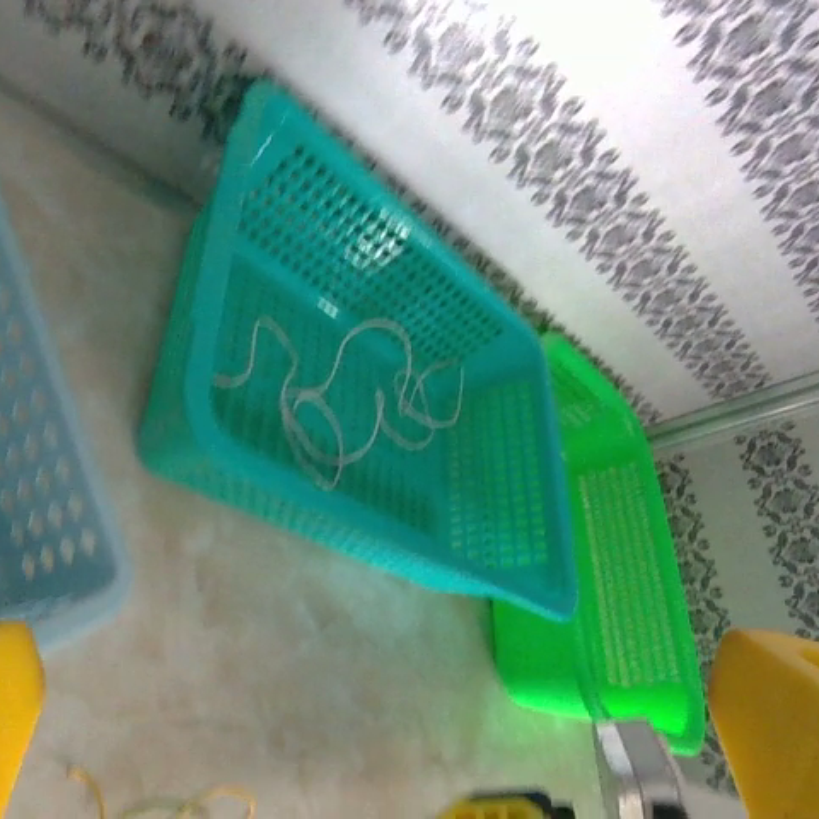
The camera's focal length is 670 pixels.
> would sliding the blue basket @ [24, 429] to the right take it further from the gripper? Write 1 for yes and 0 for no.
0
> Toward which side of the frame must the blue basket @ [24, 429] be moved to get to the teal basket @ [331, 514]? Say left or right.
Right.
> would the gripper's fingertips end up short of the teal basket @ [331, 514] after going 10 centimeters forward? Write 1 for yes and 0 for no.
1
